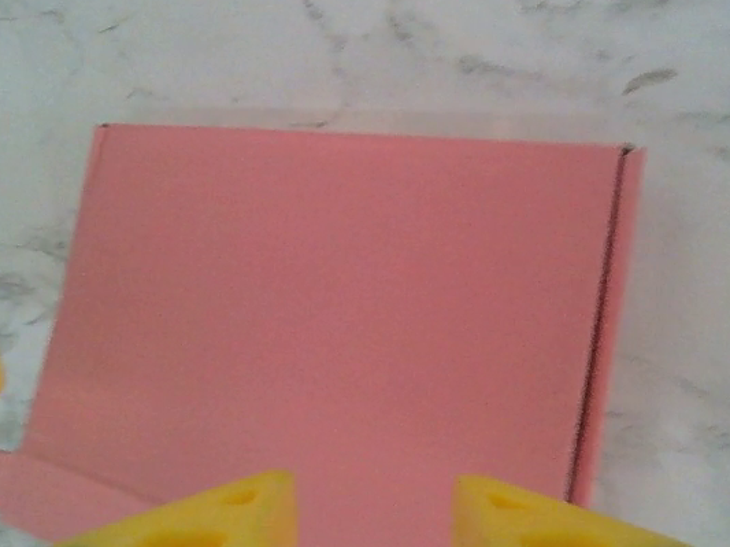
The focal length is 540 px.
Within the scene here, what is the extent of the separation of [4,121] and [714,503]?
0.351 m

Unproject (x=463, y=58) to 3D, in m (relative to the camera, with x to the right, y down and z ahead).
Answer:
(0.036, -0.078, 0.196)

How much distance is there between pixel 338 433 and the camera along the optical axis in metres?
0.183

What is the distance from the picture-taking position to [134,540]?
6.6 centimetres

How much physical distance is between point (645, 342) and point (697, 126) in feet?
0.224

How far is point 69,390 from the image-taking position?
0.218 metres

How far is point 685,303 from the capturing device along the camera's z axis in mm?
160

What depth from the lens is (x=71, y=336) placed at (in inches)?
8.77

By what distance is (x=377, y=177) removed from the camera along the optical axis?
0.198 metres

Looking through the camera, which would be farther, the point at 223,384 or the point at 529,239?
the point at 223,384

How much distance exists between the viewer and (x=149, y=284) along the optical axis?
0.725 feet

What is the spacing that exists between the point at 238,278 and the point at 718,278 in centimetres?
16.2

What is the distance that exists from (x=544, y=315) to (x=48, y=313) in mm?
224

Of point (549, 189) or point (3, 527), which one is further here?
point (3, 527)

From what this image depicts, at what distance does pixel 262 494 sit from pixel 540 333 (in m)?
0.113

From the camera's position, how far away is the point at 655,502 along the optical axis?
0.156 meters

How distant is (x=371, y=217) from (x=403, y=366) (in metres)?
0.055

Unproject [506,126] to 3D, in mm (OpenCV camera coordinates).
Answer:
(49, -51, 187)

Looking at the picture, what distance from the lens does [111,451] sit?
0.208 metres

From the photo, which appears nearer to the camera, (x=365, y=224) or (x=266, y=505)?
(x=266, y=505)

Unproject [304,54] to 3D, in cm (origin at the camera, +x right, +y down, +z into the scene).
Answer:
(-2.4, -8.9, 22.2)

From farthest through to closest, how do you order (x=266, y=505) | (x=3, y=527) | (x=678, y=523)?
(x=3, y=527), (x=678, y=523), (x=266, y=505)

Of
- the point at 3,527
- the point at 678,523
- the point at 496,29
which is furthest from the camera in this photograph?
the point at 3,527
